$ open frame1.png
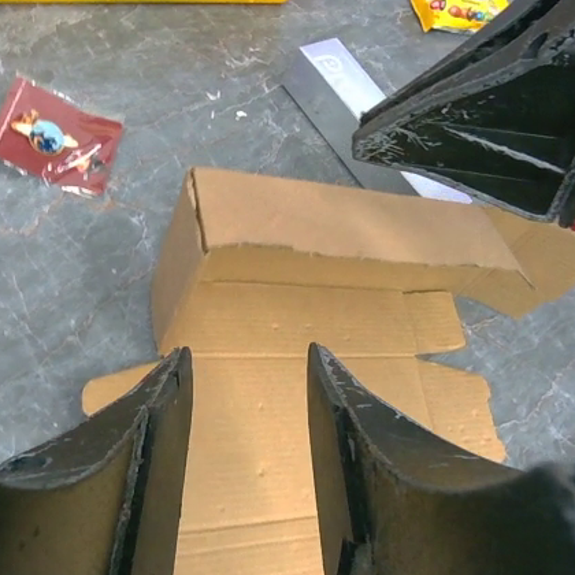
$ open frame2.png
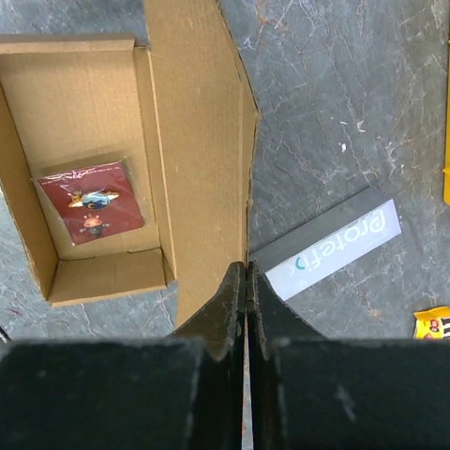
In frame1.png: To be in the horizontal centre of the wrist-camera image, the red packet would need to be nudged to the right.
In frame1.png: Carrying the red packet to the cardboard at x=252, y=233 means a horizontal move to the right in the frame.
